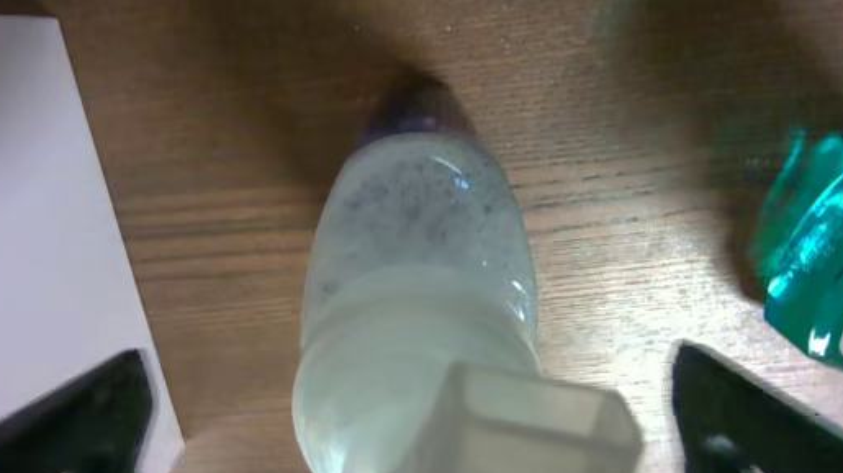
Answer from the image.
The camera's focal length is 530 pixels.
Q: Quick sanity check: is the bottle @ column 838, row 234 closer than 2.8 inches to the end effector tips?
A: Nope.
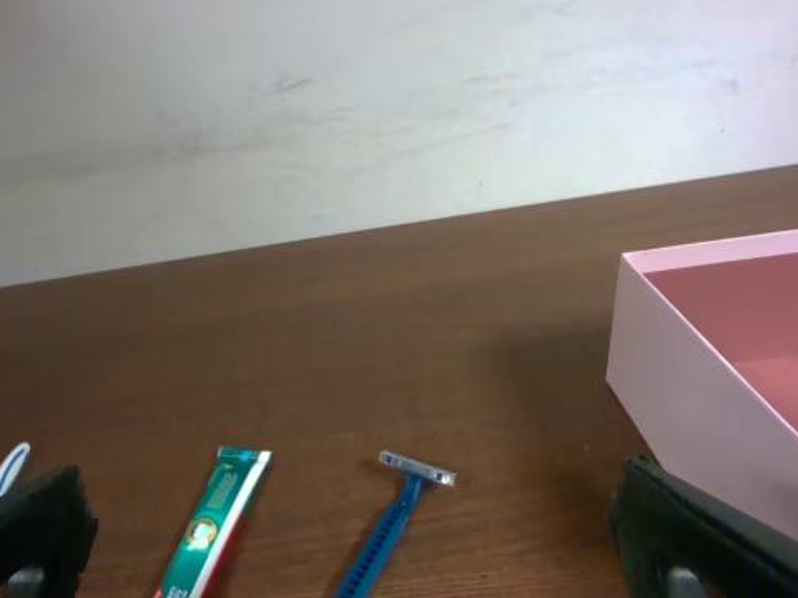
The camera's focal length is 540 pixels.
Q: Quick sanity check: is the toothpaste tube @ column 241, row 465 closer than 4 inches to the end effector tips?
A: Nope.
